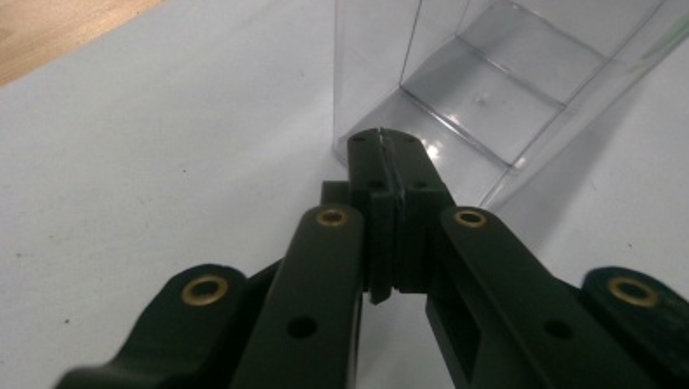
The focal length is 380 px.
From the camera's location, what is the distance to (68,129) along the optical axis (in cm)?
14.0

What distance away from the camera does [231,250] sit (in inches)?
4.78

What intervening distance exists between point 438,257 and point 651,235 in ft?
0.330

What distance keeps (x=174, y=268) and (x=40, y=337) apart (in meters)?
0.039

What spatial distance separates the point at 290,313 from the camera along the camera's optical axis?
0.185ft

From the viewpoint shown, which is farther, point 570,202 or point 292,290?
point 570,202

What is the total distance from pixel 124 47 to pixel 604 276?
0.605ft

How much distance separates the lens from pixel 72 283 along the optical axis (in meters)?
0.115

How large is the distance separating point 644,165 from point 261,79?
15.5 cm

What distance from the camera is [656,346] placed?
51 mm

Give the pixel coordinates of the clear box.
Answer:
(497, 103)

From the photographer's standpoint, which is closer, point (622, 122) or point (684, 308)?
point (684, 308)

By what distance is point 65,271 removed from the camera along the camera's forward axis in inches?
4.59

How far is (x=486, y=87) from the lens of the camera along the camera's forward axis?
156mm

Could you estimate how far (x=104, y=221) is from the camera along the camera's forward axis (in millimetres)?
124

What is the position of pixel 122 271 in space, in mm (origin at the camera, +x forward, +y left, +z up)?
(117, 69, -24)

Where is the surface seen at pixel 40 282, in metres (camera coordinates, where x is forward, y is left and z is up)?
(0.115, 0.092, -0.027)

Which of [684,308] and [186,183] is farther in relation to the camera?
[186,183]
